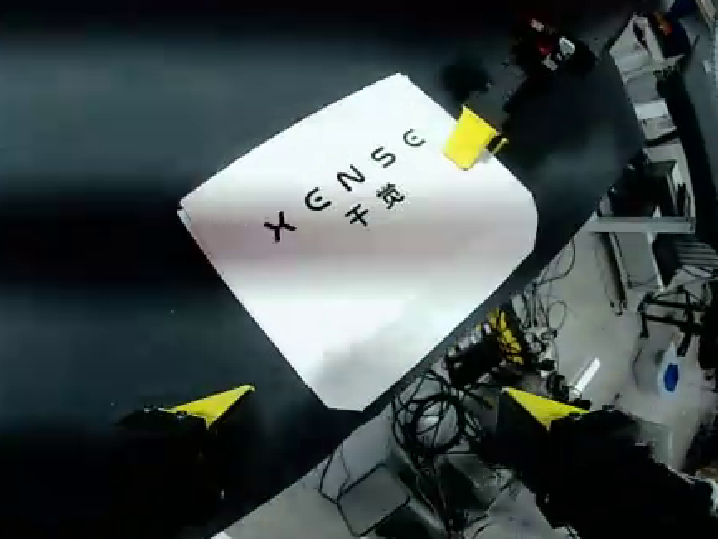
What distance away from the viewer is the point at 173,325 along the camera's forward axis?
0.238 meters

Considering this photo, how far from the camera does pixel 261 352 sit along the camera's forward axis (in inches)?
10.30

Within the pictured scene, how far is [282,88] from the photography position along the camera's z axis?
25.2cm

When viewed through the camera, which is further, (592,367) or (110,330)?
(592,367)

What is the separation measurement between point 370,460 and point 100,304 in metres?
1.036

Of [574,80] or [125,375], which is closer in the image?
[125,375]

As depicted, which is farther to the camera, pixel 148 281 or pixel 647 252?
pixel 647 252

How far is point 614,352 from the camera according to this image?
1667 mm

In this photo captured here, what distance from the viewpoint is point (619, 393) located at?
1.751 metres

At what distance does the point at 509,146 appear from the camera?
330mm

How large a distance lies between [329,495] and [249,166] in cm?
113.3

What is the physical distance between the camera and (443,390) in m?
1.080

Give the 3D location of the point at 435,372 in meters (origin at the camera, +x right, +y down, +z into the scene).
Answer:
(0.241, 0.329, 1.067)

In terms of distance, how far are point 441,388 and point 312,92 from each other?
102.6cm

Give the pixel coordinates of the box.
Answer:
(362, 234)

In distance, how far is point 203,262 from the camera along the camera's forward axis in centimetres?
24.3

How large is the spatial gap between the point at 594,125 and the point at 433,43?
279 mm

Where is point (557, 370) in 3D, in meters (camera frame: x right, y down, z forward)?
(0.976, 0.505, 1.479)
